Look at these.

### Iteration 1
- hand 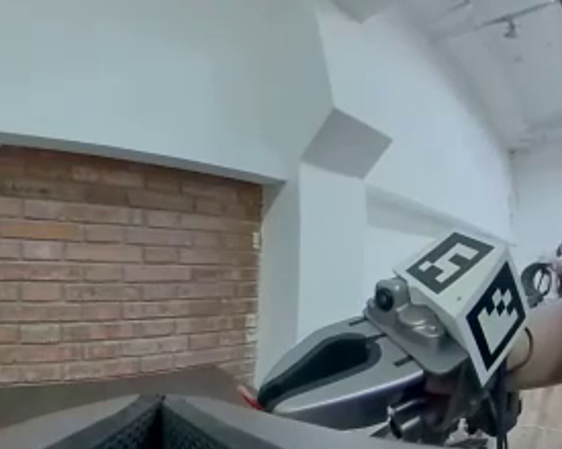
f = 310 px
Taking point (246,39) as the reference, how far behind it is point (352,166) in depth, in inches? 9.2 inches

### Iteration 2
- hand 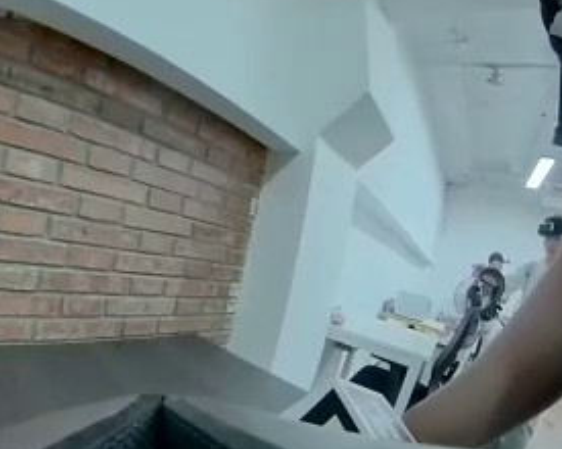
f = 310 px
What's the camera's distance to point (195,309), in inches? 37.6 inches
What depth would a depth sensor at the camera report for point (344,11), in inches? 43.3 inches
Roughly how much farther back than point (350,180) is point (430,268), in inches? 138.6 inches
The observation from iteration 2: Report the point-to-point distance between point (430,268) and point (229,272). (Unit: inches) 180.6 inches
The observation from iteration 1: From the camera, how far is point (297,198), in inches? 45.1 inches

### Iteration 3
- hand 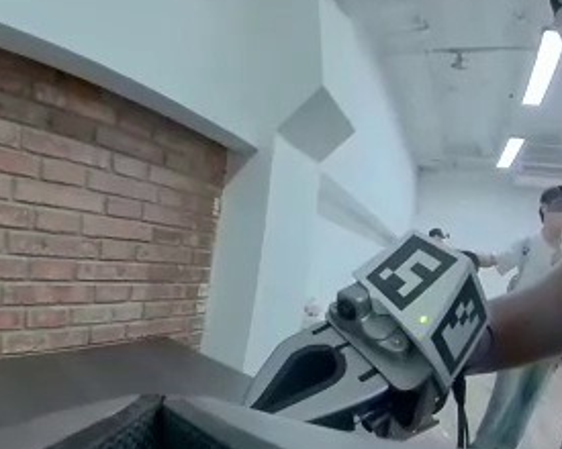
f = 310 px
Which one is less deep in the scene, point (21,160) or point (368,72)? point (21,160)
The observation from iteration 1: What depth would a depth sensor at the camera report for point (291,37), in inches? 45.6 inches
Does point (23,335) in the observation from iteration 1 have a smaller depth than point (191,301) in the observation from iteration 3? yep
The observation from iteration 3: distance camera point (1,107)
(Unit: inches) 17.6 inches
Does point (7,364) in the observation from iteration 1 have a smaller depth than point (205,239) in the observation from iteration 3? yep
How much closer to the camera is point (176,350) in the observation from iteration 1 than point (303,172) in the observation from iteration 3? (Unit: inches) 14.1 inches
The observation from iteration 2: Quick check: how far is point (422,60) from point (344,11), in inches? 93.0 inches
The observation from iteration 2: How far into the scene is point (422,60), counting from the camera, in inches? 117.8 inches
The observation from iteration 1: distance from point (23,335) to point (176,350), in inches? 19.8 inches
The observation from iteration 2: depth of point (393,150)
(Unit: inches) 85.8 inches
